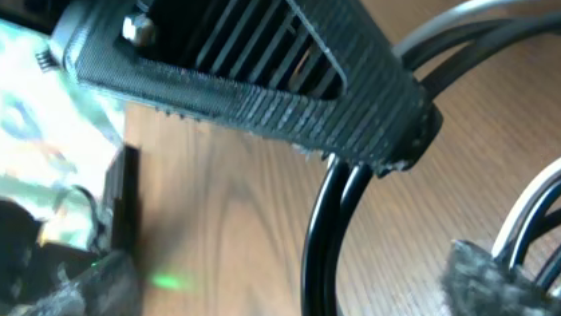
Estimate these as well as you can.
Distance of point column 60, row 276 from the lens (inches)? -> 16
Estimate the camera's range to point column 204, row 83. Measure in inches. -> 4
Please compute the straight-line distance between point column 213, row 22 and point column 177, row 204. Measure in inches. -> 14
For this image, determine the depth of point column 213, row 22. Measure in inches. -> 4
